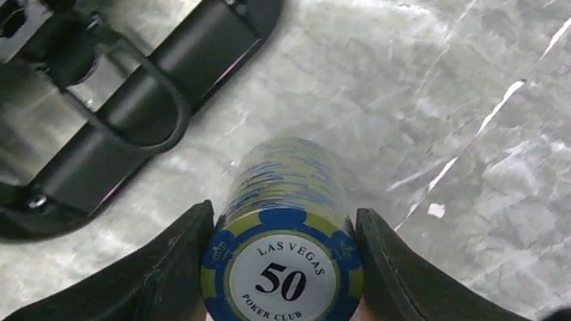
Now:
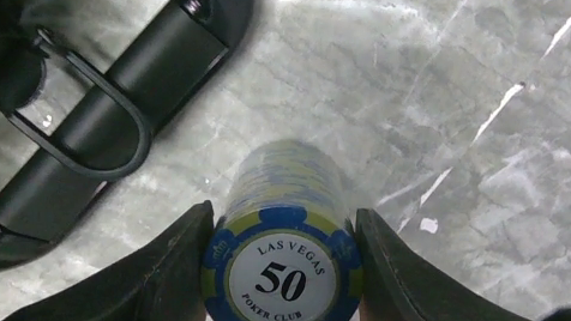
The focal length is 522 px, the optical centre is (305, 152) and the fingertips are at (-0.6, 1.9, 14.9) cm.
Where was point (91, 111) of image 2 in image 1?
[134, 92]
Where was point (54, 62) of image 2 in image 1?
[103, 47]
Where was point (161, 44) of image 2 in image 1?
[200, 32]
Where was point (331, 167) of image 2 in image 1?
[334, 163]
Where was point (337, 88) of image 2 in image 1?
[355, 79]
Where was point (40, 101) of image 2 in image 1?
[86, 82]
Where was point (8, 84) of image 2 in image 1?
[65, 62]
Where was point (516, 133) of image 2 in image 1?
[517, 126]
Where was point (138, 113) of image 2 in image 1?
[178, 93]
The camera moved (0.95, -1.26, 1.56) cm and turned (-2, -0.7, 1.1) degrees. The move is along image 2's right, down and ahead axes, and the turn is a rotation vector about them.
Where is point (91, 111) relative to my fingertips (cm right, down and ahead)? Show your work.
Same point in image 1: (134, 92)
Lens distortion: small
Without the rotation = (134, 92) rotated by (2, 0.7, -1.1) degrees = (139, 77)
Parallax in x = 139 - 91 = 48 px
Pixels from centre = 139 - 305 = -166 px
Depth = (focal length × move right - pixels from centre × move ahead) / parallax = (522 × 0.95 - (-166) × 1.56) / 48 = (495.9 - (-258.96)) / 48 = 754.86 / 48 = 15.7 cm
Right of the camera = (x - centre x) × depth / focal length = (91 - 305) × 15.7 / 522 = -6.4 cm
Down from the camera = (y - centre y) × depth / focal length = (111 - 152) × 15.7 / 522 = -1.2 cm
Offset = (right, down, depth) - fingertips = (-6.4, -1.2, 15.7) - (-0.6, 1.9, 14.9) = (-5.8, -3.1, 0.8) cm
Between the fingers? no
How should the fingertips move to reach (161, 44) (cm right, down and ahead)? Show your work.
Same point in image 1: (200, 32)
Lens distortion: small
Without the rotation = (200, 32) rotated by (2, 0.7, -1.1) degrees = (203, 15)
Parallax in x = 203 - 161 = 42 px
Pixels from centre = 203 - 305 = -102 px
Depth = (focal length × move right - pixels from centre × move ahead) / parallax = (522 × 0.95 - (-102) × 1.56) / 42 = (495.9 - (-159.12)) / 42 = 655.02 / 42 = 15.6 cm
Right of the camera = (x - centre x) × depth / focal length = (161 - 305) × 15.6 / 522 = -4.3 cm
Down from the camera = (y - centre y) × depth / focal length = (44 - 152) × 15.6 / 522 = -3.2 cm
Offset = (right, down, depth) - fingertips = (-4.3, -3.2, 15.6) - (-0.6, 1.9, 14.9) = (-3.7, -5.1, 0.7) cm
Between the fingers? no
